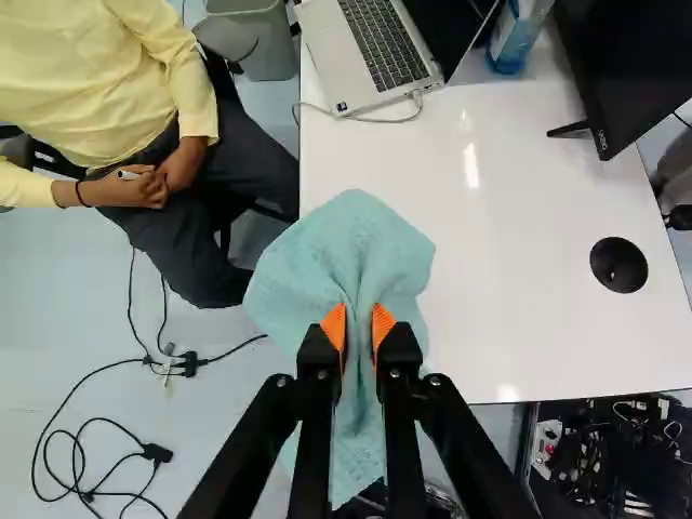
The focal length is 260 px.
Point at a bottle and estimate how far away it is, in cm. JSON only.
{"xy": [514, 41], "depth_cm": 43.6}
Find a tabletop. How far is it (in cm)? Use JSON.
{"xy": [519, 314], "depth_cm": 38.0}
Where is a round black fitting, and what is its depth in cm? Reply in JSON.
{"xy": [619, 265], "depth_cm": 38.9}
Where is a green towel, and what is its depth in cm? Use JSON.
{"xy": [362, 243], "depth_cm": 19.4}
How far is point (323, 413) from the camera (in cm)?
10.8
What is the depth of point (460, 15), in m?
0.429
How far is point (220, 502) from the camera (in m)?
0.078
